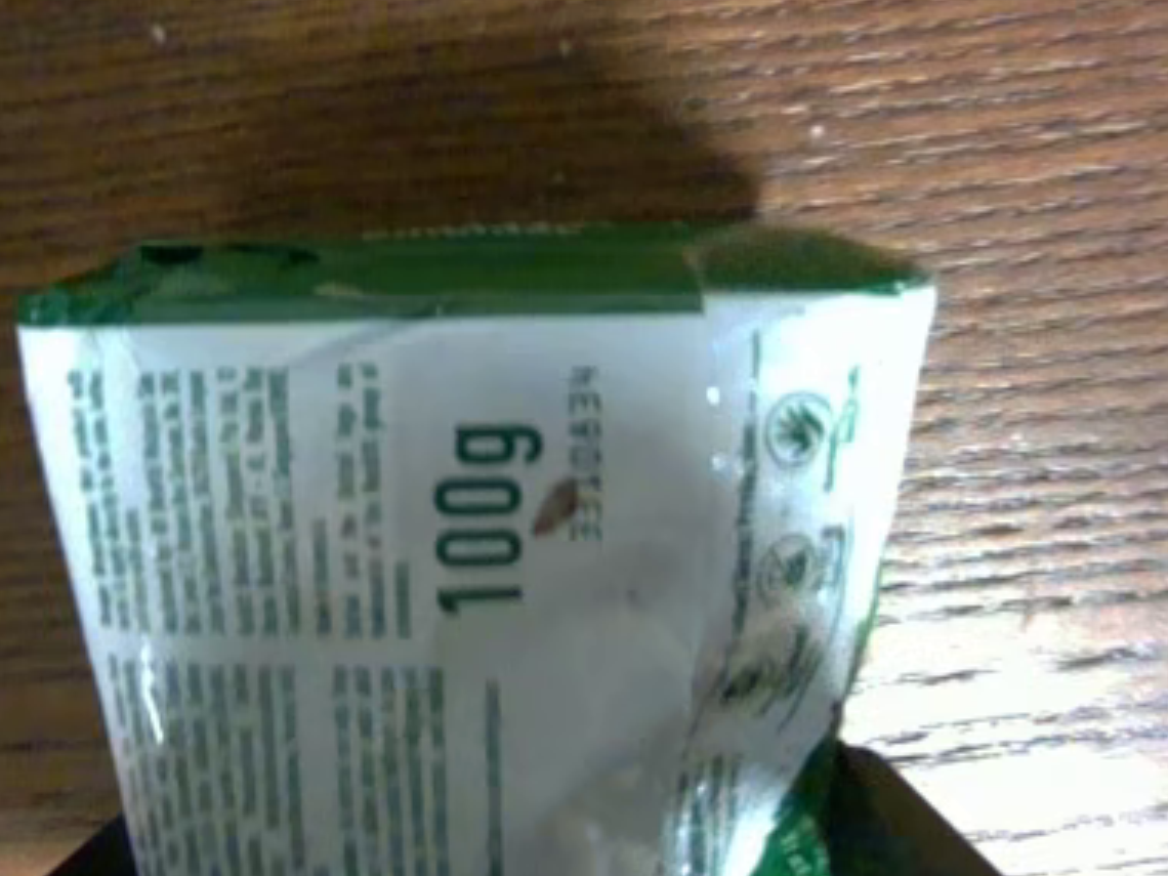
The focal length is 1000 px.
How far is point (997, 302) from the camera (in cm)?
8.6
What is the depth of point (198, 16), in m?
0.077
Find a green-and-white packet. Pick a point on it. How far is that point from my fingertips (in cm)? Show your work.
Where the fingertips would meet: at (474, 818), depth ≈ 9.5 cm
Green-and-white packet: at (474, 471), depth ≈ 5.7 cm
Ahead = object depth − fingertip depth = 5.7 − 9.5 = -3.8 cm
Right of the fingertips ≈ 0.0 cm
Down from the fingertips ≈ -3.4 cm
Total distance = √(ahead² + right² + down²) = √((-3.8)² + 0.0² + (-3.4)²) = 5.1 cm
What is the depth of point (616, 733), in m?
0.063
